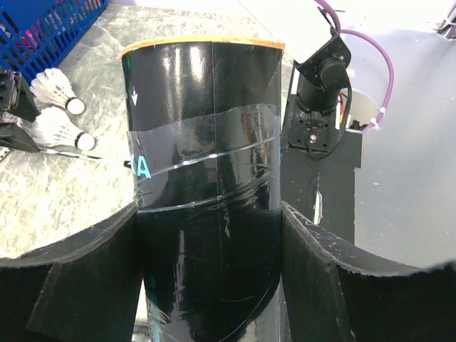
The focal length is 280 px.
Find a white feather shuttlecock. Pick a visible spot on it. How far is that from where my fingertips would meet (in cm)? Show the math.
Where the fingertips would meet: at (215, 206), depth ≈ 14.9 cm
White feather shuttlecock: at (53, 128), depth ≈ 42.9 cm
Ahead = object depth − fingertip depth = 42.9 − 14.9 = 28.0 cm
Right of the fingertips ≈ -26.4 cm
Down from the fingertips ≈ -8.6 cm
Distance = √(ahead² + right² + down²) = √(28.0² + (-26.4)² + (-8.6)²) = 39.4 cm
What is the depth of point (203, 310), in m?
0.103
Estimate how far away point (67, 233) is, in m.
0.389
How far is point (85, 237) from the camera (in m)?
0.089
